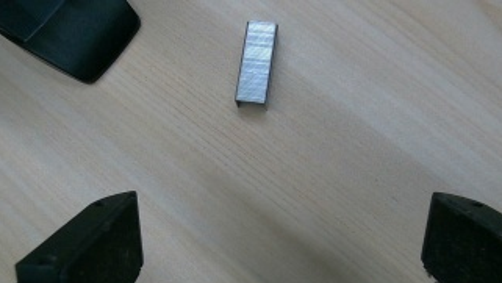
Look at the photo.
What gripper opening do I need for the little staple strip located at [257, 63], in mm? 12 mm
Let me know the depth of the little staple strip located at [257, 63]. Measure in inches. 5 in
